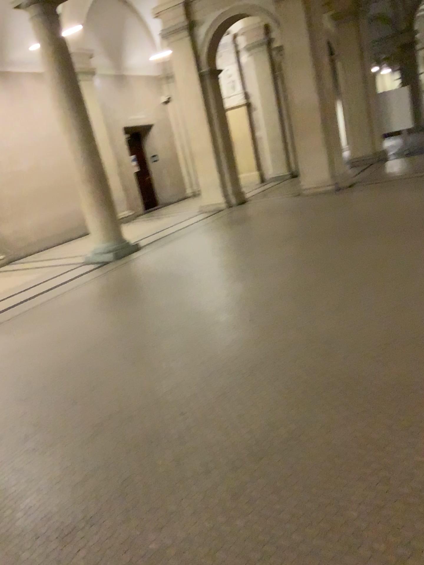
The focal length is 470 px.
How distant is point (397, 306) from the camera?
350cm

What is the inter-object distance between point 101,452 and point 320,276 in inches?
112

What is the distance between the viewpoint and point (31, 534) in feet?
6.59

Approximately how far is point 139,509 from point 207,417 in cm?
69

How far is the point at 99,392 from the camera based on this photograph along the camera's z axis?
319 centimetres

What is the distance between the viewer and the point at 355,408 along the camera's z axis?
2367 mm

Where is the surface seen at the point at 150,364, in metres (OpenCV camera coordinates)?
(-0.45, 0.65, 3.49)

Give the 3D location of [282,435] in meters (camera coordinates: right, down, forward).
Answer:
(0.35, 0.77, 2.29)

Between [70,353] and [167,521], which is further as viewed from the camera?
[70,353]

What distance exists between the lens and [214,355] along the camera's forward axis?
3391 millimetres

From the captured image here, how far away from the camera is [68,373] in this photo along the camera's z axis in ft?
12.0

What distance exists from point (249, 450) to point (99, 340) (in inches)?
93.3

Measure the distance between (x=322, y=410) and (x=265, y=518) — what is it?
750 millimetres

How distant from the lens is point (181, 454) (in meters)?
2.32

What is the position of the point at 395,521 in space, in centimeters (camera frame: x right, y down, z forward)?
(65, 87, 167)

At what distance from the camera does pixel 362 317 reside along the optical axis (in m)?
3.45

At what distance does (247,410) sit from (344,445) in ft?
2.01

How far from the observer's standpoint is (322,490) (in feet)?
6.19

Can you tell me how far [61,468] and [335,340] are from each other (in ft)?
6.13
